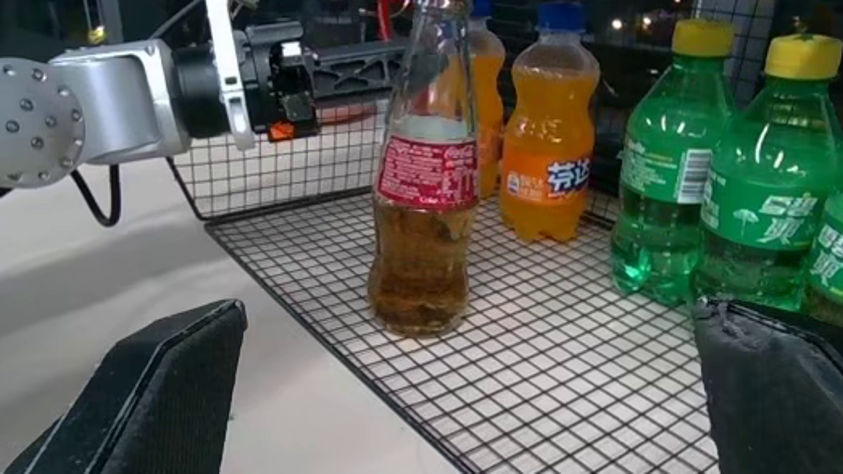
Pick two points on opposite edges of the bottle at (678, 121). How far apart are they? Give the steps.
True size ≈ 15.6 cm
Edges: (638, 291), (703, 20)
Apparent size = √((703 - 638)² + (291 - 20)²) = 279 px
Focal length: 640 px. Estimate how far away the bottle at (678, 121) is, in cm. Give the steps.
Distance = focal length × true size / apparent size = 640 × 15.6 / 279 = 35.8 cm
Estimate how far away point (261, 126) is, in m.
0.336
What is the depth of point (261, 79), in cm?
32.5
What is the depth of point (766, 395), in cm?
7.9
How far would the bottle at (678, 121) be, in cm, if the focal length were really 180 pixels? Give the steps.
Distance = focal length × true size / apparent size = 180 × 15.6 / 279 = 10.1 cm
